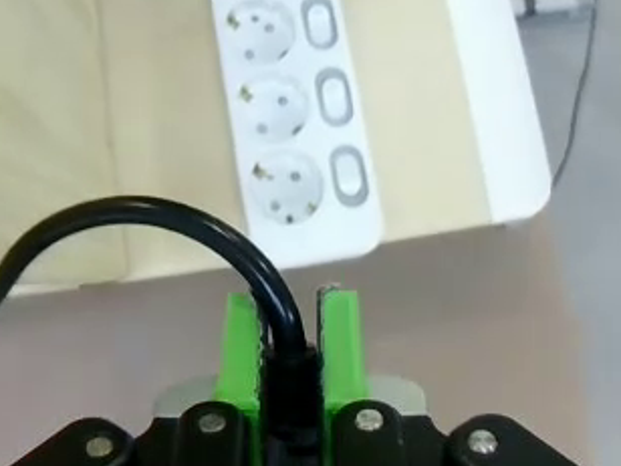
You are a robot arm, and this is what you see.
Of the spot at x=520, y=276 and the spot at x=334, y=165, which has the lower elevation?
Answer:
The spot at x=520, y=276.
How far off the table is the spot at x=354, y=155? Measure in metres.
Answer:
0.090 metres.
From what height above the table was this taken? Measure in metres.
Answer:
0.460 metres.
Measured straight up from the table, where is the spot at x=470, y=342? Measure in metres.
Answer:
0.000 metres.
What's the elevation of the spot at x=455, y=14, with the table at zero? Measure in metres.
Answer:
0.053 metres.
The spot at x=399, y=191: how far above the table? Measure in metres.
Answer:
0.052 metres.
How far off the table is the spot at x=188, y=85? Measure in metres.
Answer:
0.050 metres.
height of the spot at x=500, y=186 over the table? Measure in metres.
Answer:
0.053 metres.
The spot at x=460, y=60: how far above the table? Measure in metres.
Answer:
0.053 metres.
